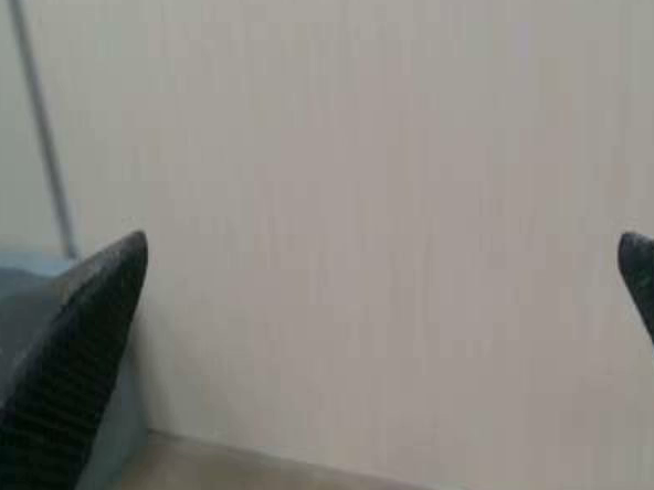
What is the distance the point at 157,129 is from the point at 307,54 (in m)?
0.28

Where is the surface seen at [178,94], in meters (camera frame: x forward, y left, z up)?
(0.819, 0.225, 0.171)

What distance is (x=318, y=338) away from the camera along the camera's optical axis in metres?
0.88

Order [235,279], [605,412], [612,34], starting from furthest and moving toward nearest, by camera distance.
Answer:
[235,279] > [605,412] > [612,34]

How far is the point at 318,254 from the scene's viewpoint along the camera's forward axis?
0.82 m

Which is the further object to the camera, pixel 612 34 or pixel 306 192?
pixel 306 192

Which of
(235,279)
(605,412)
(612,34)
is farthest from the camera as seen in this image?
(235,279)

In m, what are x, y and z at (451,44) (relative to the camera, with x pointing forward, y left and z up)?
(0.644, -0.149, 0.180)

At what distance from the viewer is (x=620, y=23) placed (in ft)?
1.86

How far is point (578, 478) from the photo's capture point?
0.78 meters

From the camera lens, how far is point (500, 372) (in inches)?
30.30

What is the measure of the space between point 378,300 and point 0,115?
2.413 feet

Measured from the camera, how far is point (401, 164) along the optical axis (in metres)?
0.72

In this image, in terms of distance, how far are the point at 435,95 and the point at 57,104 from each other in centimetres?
64.7

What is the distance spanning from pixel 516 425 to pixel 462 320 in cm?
15.0

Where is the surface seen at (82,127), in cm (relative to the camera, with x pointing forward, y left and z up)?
(91.7, 41.5, 15.0)

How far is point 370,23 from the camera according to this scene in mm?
673

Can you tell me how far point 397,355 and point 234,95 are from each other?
38.2 centimetres

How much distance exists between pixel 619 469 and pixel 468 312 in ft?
0.88

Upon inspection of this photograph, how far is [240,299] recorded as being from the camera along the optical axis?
0.91m

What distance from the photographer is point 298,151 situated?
30.45 inches
